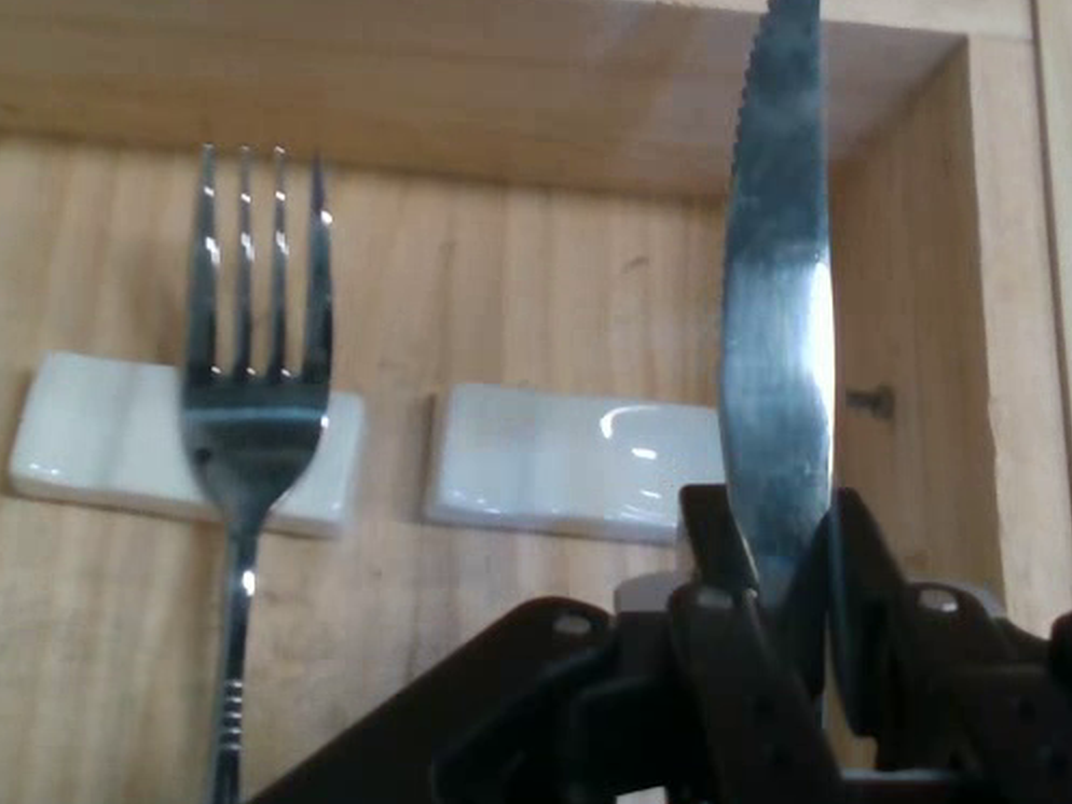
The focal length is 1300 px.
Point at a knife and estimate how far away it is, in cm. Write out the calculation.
Position in the image: (779, 352)
Endpoints: (723, 321), (831, 321)
Size in pixels = 831 − 723 = 108 px
Real size ≈ 1.4 cm
Distance = focal length × real size ÷ size in pixels = 1300 × 1.4 ÷ 108 = 16.9 cm
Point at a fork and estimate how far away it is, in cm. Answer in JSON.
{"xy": [253, 458], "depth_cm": 28.8}
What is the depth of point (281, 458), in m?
0.288
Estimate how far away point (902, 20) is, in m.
0.269
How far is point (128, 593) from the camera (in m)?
0.297
